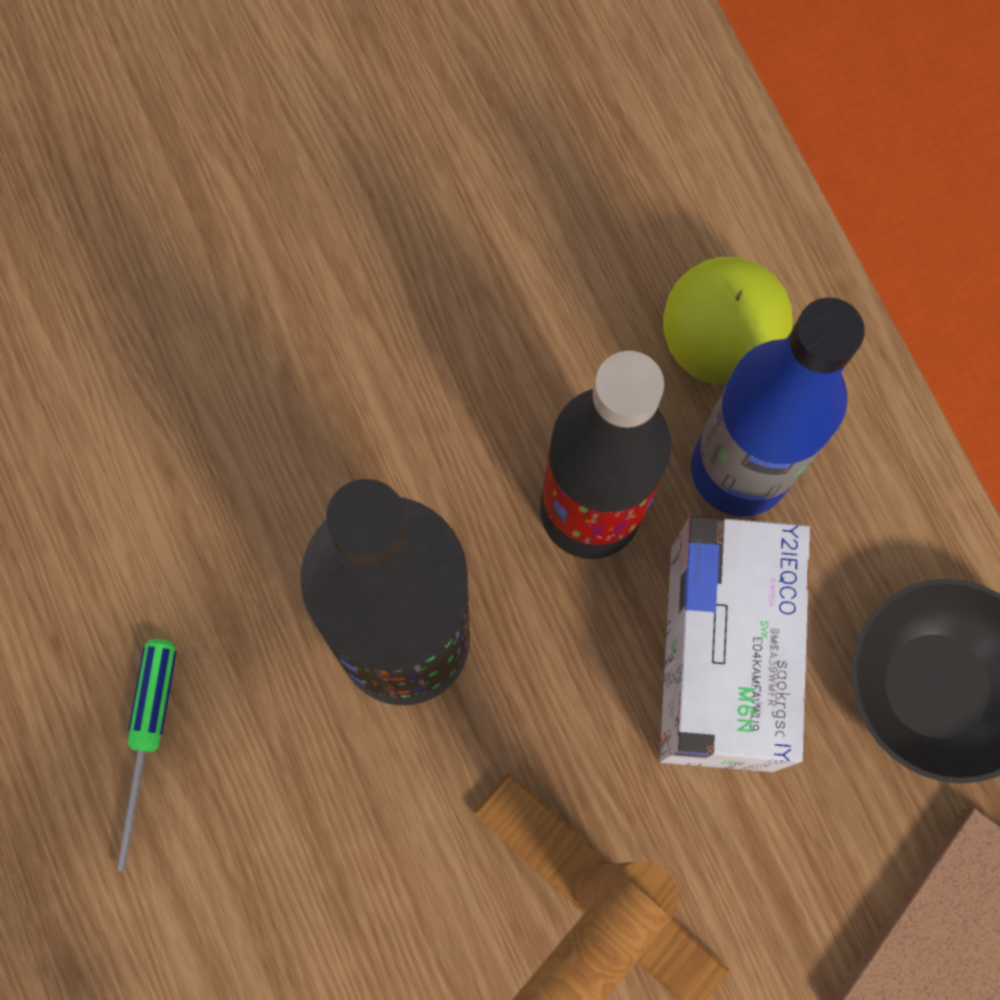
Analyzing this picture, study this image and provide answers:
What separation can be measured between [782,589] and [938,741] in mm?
145

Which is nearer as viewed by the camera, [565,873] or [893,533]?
[565,873]

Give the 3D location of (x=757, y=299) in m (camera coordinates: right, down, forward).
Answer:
(0.145, -0.113, 0.834)

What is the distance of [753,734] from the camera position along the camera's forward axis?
29.96 inches

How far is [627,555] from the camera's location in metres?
0.865

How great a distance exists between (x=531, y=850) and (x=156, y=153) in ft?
1.586

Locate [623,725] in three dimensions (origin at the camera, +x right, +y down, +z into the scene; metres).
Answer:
(0.070, 0.128, 0.841)

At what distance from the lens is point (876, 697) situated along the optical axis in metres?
0.838

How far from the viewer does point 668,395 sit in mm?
890

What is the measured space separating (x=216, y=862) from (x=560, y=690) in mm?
214

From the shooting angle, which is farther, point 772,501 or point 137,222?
point 137,222

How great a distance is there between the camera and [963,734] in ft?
2.750

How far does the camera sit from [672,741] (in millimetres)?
785

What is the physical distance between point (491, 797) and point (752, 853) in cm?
14.9

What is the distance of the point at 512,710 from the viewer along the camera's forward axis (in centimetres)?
84.2

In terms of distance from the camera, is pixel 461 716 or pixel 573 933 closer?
pixel 573 933

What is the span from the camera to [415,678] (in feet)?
2.424
